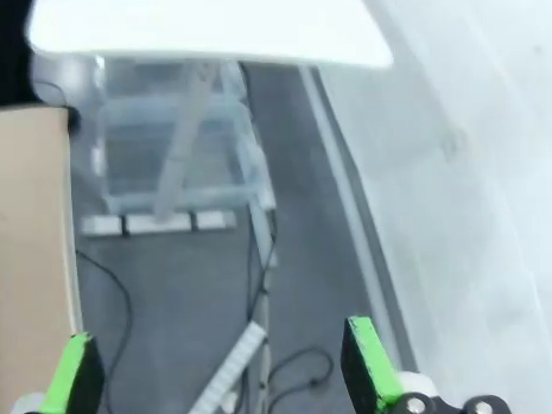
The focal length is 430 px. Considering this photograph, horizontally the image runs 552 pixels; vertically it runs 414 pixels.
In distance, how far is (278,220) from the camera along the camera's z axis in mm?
1527

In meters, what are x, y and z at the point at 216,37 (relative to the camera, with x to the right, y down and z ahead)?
(-0.084, -0.251, 0.601)

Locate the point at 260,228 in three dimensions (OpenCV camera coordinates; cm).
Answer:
(-5.1, 7.1, 145.0)

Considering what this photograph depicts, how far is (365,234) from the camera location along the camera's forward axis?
5.212ft

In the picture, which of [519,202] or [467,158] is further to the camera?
[467,158]

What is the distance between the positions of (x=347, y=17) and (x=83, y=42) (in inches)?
18.49

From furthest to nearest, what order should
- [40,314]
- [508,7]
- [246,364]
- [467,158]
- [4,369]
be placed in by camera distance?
[246,364], [467,158], [508,7], [40,314], [4,369]

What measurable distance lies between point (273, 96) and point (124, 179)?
749 mm

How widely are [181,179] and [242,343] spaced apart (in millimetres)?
529

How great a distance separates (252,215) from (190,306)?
38.3cm

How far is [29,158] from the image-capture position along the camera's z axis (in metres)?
0.418

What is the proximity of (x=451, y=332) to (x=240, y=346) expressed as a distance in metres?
0.653

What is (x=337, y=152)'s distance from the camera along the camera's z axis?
1729 mm

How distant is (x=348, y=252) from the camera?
1.561m

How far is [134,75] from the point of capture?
1.616 meters

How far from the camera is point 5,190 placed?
39.4 cm

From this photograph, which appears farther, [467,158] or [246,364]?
[246,364]

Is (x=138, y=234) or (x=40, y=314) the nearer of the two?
(x=40, y=314)

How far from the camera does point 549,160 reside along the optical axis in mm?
887

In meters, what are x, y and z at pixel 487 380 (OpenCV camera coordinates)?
(0.618, 0.487, 1.075)

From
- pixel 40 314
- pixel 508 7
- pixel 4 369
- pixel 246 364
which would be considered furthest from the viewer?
pixel 246 364

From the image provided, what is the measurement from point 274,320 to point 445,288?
55.1 cm

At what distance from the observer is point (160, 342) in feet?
3.960
